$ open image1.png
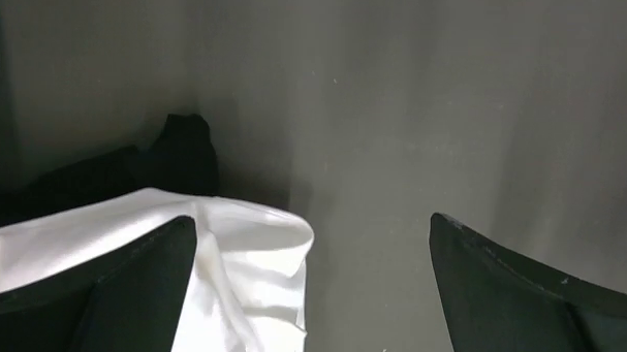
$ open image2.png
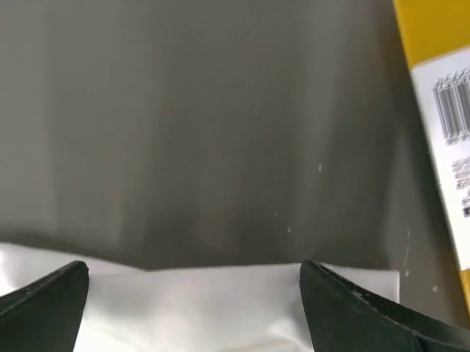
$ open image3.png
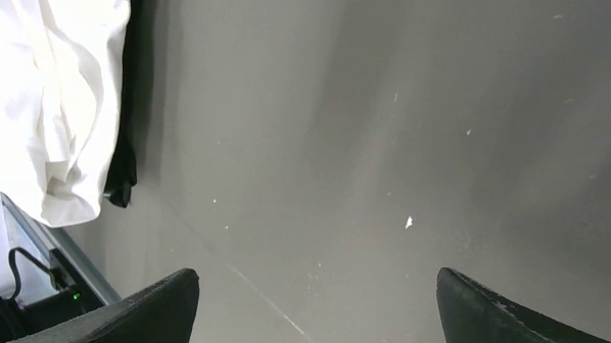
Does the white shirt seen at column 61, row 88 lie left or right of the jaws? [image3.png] left
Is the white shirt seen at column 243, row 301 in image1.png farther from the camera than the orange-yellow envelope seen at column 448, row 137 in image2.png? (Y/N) Y
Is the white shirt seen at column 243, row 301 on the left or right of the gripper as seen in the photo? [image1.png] left
